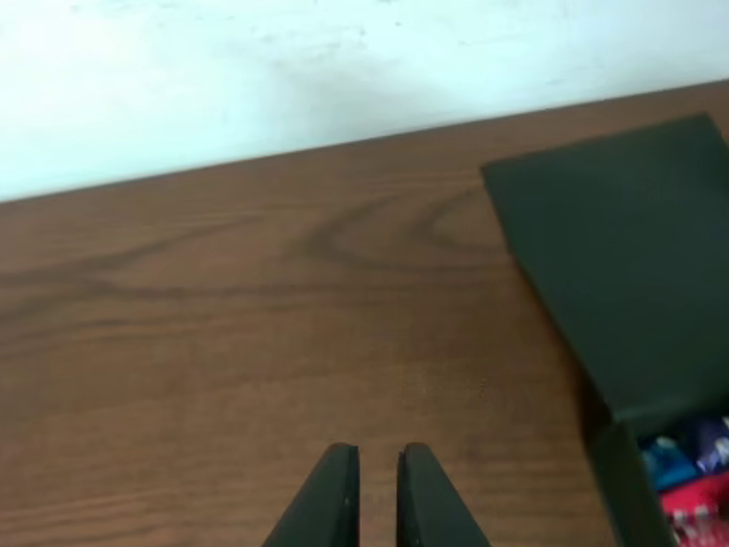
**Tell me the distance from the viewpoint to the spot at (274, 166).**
I'd estimate 53.1 centimeters.

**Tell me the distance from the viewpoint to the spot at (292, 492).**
I'd estimate 39.5 centimeters.

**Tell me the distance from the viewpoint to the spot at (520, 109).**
I'd estimate 54.1 centimeters.

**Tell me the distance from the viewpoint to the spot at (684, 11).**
I'd estimate 48.0 centimeters.

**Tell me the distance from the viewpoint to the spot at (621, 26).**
I'd estimate 48.5 centimeters.

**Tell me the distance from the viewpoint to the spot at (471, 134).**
I'd estimate 52.3 centimeters.

